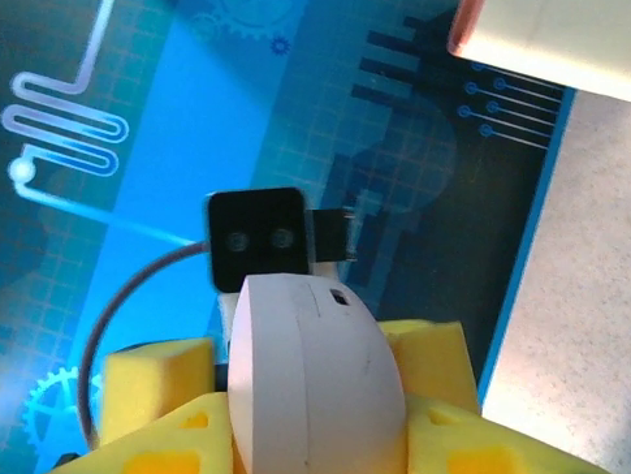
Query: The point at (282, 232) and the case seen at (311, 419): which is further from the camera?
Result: The point at (282, 232) is further.
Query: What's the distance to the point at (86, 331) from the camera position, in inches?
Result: It's about 31 in away.
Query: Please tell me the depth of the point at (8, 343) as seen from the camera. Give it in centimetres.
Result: About 78 cm from the camera.
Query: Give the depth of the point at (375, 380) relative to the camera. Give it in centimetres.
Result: That's 8 cm.
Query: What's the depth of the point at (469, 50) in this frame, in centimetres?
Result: Roughly 43 cm from the viewpoint.
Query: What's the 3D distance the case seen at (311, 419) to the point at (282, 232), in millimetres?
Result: Roughly 136 mm in a straight line.
